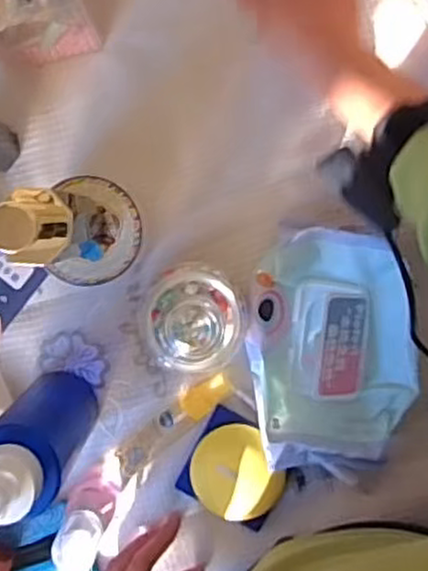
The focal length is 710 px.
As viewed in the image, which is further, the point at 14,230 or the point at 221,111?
the point at 221,111

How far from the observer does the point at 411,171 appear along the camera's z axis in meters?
0.471

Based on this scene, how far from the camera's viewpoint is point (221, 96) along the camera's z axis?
0.602 m

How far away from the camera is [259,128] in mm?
602

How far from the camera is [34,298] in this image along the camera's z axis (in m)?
0.615

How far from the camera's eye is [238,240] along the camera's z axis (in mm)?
615

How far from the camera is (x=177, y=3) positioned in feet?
1.918

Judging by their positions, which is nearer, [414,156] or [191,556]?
[414,156]

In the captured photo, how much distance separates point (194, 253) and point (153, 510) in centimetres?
22.5

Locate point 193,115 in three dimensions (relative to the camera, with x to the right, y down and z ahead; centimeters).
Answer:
(-1.8, -14.8, 60.7)

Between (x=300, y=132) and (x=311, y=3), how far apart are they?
0.109m

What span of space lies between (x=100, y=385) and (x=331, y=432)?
19.7cm

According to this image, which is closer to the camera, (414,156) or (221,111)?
(414,156)

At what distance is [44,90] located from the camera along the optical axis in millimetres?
596

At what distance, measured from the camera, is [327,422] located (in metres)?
0.606

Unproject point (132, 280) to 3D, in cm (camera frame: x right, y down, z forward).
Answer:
(-7.1, -0.5, 61.0)

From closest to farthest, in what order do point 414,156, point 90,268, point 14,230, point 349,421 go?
point 14,230 < point 414,156 < point 90,268 < point 349,421

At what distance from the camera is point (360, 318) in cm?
59.3

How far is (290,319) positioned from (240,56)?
22.6 centimetres

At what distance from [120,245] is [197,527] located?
0.269m

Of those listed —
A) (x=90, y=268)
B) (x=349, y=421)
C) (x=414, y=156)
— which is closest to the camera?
(x=414, y=156)

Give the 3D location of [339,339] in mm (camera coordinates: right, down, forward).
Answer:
(99, 42, 582)

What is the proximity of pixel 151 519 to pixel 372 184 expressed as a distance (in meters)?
0.344
